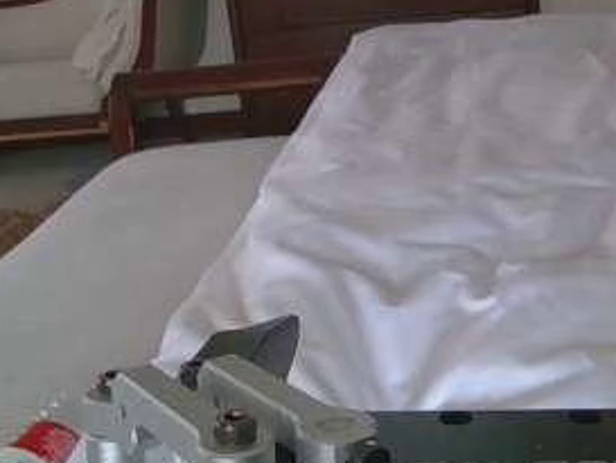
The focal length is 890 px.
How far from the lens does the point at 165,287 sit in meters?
1.131

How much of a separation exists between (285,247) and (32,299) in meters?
0.556

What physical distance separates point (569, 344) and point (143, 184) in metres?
1.171

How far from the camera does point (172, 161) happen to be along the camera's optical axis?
169.9cm

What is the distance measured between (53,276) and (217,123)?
244.2 cm

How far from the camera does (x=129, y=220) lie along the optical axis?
139.6 centimetres

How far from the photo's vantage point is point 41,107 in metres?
3.250

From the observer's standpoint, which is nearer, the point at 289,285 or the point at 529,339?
the point at 529,339

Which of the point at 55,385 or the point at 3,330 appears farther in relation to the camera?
the point at 3,330

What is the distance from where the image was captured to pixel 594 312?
0.524m

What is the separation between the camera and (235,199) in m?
1.432

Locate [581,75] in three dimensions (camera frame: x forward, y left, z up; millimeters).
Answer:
(1116, -355, 201)

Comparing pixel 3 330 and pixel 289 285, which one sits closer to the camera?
pixel 289 285

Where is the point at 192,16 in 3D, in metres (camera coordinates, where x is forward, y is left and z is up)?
(3.417, 0.429, 0.812)

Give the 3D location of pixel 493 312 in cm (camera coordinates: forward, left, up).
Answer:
(54.8, -11.4, -5.0)

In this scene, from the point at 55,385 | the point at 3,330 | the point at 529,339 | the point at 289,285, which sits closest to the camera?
the point at 529,339

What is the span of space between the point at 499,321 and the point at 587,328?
0.177 ft

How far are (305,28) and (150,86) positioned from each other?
4.961 feet

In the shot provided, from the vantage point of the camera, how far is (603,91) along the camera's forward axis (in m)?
1.026

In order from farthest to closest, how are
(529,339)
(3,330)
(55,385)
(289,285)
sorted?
(3,330) > (55,385) > (289,285) > (529,339)

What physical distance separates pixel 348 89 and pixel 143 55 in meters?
1.947

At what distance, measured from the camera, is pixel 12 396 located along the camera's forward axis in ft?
3.035

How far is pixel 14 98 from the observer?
3260 mm
